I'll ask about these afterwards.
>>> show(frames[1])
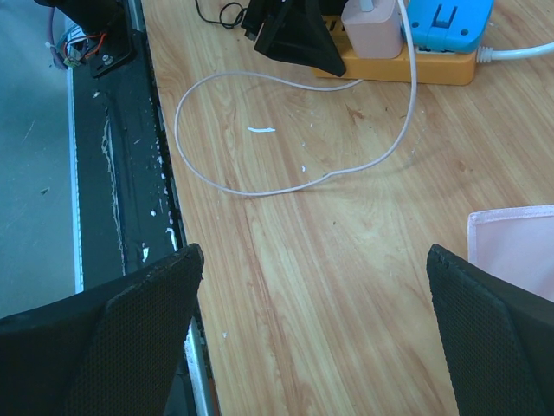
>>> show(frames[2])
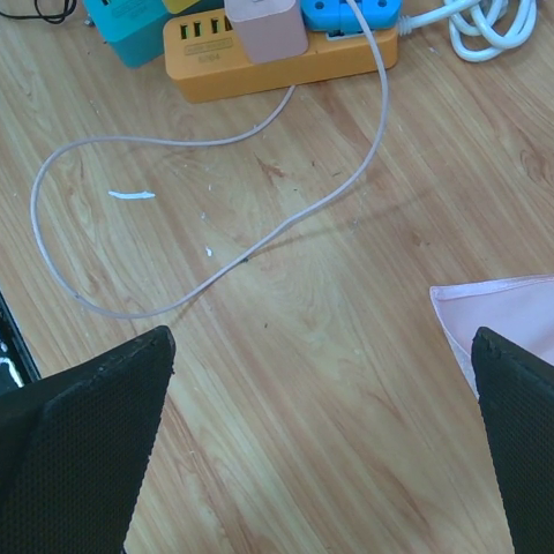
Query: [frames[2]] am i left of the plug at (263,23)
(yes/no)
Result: No.
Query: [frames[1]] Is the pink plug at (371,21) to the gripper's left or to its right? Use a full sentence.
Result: To grasp the pink plug at (371,21), the jaws have to slide right.
